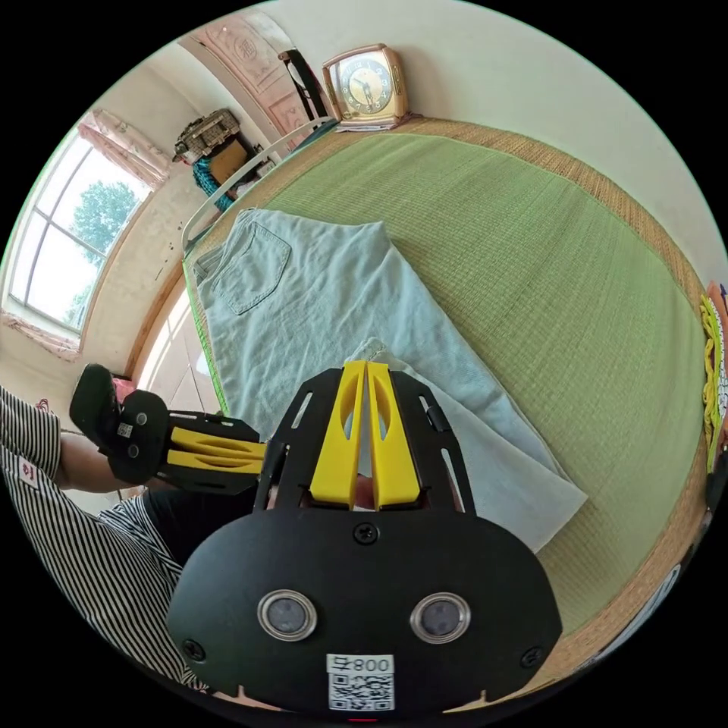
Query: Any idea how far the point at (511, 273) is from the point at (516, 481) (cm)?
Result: 23.4 cm
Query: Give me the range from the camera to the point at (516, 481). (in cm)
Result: 15.0 cm
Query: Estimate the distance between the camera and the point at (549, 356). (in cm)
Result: 18.0 cm
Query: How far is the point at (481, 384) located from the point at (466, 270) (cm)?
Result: 14.8 cm
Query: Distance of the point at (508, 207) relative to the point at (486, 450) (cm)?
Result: 35.6 cm
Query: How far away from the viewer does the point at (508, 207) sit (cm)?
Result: 23.1 cm
